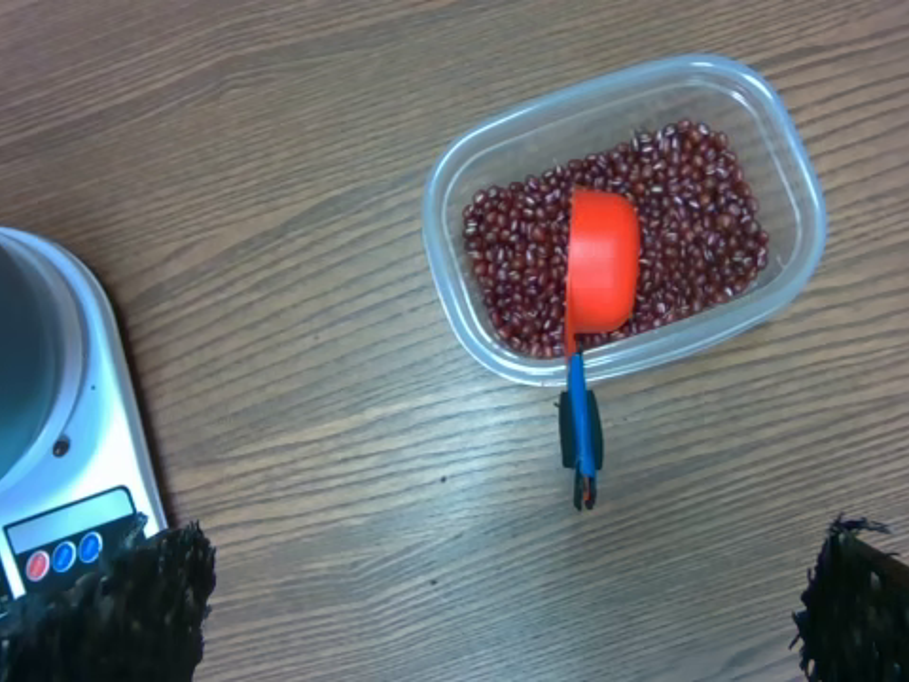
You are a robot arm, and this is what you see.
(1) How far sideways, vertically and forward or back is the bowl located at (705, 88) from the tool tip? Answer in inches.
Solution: 3.2 to the right, 2.3 up, 8.5 forward
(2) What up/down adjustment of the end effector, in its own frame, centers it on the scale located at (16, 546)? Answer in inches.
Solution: 5.9 down
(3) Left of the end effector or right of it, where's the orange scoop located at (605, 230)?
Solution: right
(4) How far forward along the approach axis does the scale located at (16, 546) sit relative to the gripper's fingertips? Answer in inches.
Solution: 6.3
